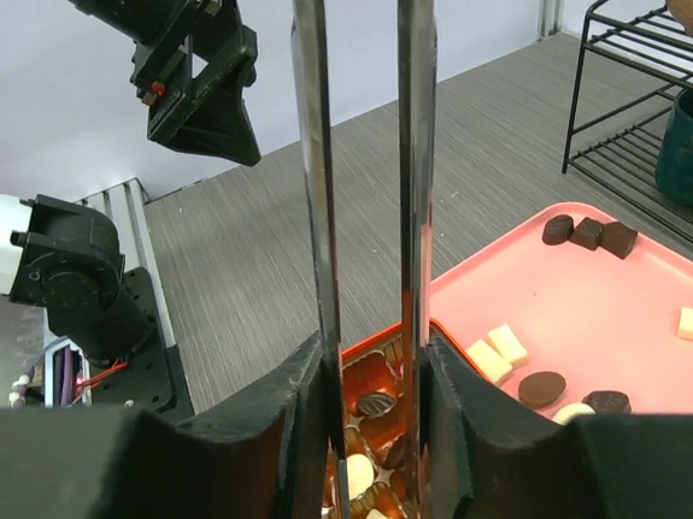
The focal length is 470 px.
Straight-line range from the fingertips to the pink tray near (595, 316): 11.9 in.
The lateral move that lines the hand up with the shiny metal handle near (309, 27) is 0.4 in to the left.
